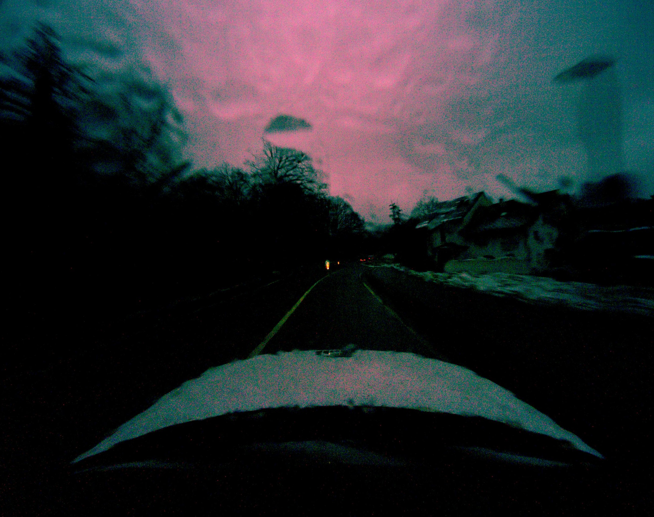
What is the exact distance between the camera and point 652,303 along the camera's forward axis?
18.0 ft

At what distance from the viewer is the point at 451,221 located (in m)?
34.7

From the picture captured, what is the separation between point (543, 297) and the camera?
768 centimetres

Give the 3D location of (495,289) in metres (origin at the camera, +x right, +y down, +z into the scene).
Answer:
(6.28, 1.24, 9.39)

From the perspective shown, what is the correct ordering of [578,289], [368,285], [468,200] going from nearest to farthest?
1. [578,289]
2. [368,285]
3. [468,200]

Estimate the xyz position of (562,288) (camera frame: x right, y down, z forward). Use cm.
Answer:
(763, 101, 808)

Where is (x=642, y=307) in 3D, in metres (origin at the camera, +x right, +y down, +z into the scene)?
(6.89, 1.10, 5.41)

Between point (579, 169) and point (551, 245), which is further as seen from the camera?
point (551, 245)

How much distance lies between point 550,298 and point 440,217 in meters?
32.7

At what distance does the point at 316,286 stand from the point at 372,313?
7.49 m

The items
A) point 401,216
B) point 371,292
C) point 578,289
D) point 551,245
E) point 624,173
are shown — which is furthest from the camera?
point 401,216

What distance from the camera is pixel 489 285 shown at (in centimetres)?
1049

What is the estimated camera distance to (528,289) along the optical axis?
8.72 meters

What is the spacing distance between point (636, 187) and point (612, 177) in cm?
38

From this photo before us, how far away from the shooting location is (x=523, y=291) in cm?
866

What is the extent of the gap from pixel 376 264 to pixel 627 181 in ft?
152

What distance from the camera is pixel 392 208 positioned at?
58.2m

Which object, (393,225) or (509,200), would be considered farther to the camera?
(393,225)

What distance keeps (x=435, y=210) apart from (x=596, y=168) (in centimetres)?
3850

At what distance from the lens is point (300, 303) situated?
8.55 meters

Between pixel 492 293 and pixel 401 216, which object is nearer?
pixel 492 293

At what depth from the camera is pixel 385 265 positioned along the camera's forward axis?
45.2 m

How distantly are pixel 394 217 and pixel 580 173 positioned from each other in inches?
2202
